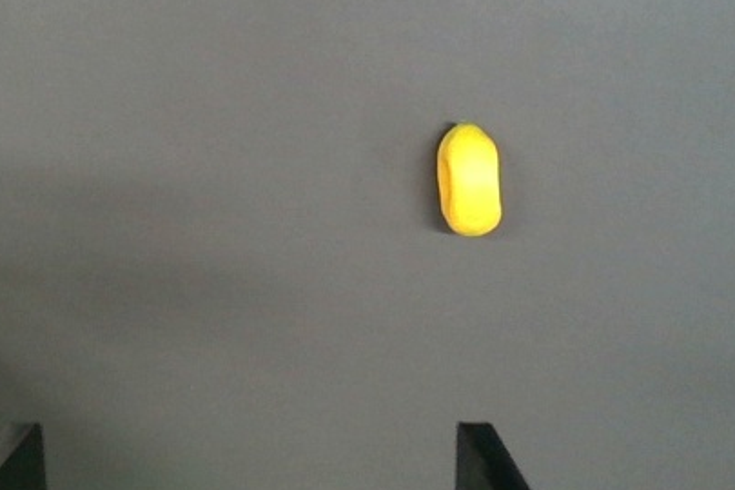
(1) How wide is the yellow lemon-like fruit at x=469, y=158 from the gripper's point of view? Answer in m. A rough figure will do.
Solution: 0.04 meters
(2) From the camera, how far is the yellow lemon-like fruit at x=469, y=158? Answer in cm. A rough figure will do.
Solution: 51 centimeters
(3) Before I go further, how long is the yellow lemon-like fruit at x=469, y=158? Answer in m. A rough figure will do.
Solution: 0.08 meters
